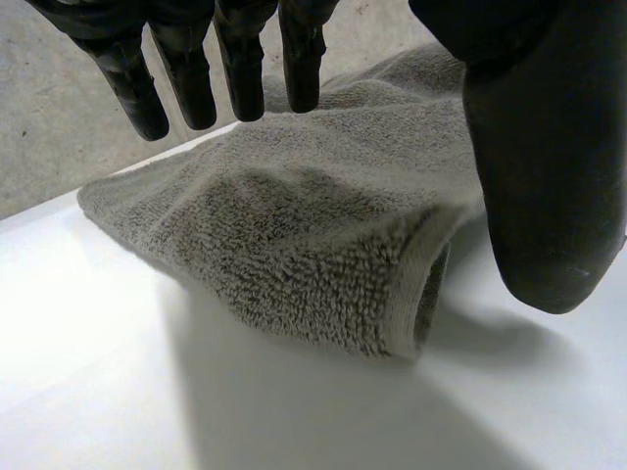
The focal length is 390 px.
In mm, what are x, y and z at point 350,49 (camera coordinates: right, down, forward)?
(71, -378, 764)

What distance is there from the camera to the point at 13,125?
0.55 m

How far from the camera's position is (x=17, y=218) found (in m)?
0.54

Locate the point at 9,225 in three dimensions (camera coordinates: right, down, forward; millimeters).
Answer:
(-407, -17, 508)

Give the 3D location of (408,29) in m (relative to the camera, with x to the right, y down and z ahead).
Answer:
(0.199, -0.444, 0.813)

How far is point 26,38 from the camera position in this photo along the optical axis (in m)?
0.53

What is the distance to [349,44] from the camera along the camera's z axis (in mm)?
759

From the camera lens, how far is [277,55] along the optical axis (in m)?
0.70

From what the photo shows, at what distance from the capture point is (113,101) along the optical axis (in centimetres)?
60.1

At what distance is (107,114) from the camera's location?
1.978ft

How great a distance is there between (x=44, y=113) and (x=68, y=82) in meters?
0.06

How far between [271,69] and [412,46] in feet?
1.10

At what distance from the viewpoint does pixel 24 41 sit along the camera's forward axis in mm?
533

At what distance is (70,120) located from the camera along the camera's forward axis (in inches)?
22.92
